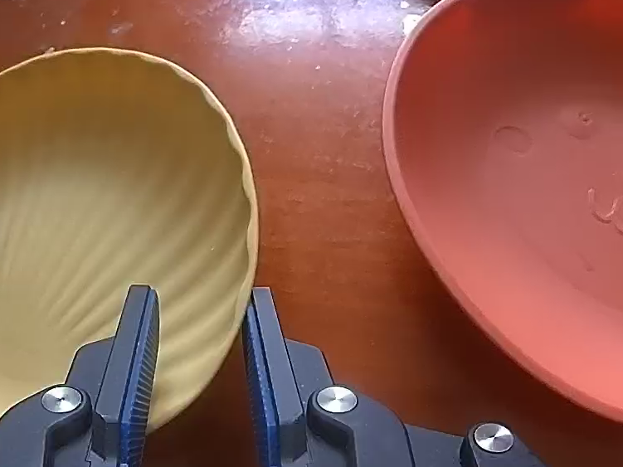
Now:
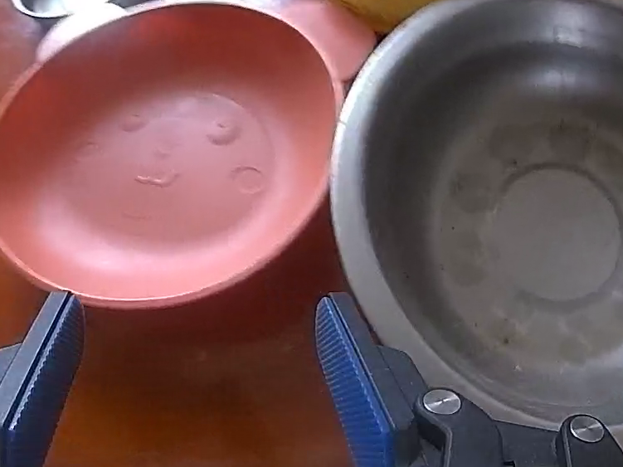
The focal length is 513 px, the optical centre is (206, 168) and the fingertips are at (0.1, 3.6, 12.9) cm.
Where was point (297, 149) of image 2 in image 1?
out of view
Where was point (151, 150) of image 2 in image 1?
[605, 174]
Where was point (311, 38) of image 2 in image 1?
out of view
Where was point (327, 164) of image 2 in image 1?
out of view
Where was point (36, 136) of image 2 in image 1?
[457, 85]
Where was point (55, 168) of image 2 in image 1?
[474, 144]
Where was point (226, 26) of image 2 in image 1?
out of view
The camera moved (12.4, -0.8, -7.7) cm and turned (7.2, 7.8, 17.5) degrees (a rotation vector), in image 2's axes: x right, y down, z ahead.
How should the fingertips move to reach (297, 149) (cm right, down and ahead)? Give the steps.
In image 1: out of view, so can't triangulate
Depth by eye ≈ 18.0 cm
Right of the camera = (x - centre x) · depth / focal length = (297 - 206) · 18.0 / 513 = 3.2 cm
Down from the camera = (y - centre y) · depth / focal length = (149 - 168) · 18.0 / 513 = -0.7 cm
From the fingertips = (right, down, depth) - fingertips = (3.2, -0.7, 18.0) - (0.1, 3.6, 12.9) = (3.1, -4.3, 5.1) cm
Is that point where the fingertips would close? no
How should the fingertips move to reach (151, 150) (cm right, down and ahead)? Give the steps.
In image 1: (605, 174)
Lens distortion: too large to triangulate
Depth by eye ≈ 21.3 cm
Right of the camera = (x - centre x) · depth / focal length = (151 - 206) · 21.3 / 513 = -2.3 cm
Down from the camera = (y - centre y) · depth / focal length = (150 - 168) · 21.3 / 513 = -0.7 cm
From the fingertips = (right, down, depth) - fingertips = (-2.3, -0.7, 21.3) - (0.1, 3.6, 12.9) = (-2.4, -4.3, 8.4) cm
Is that point where the fingertips would close? no
